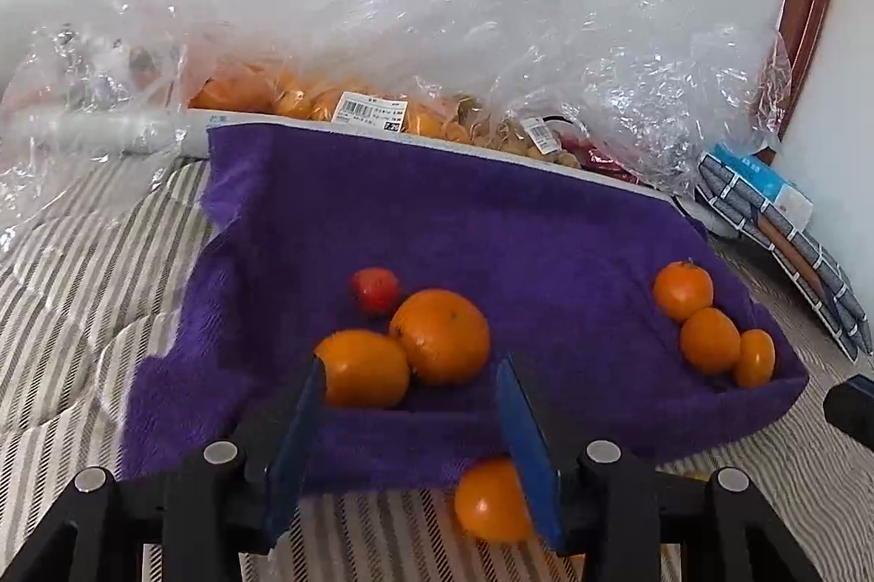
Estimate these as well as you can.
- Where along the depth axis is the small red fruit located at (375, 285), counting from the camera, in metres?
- Maybe 0.200 m.
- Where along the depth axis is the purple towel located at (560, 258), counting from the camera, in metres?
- Maybe 0.284 m.
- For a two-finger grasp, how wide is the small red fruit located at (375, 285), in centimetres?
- Around 2.1 cm, I'd say.
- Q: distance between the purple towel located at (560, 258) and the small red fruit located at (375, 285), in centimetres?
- Just about 14.1 cm.
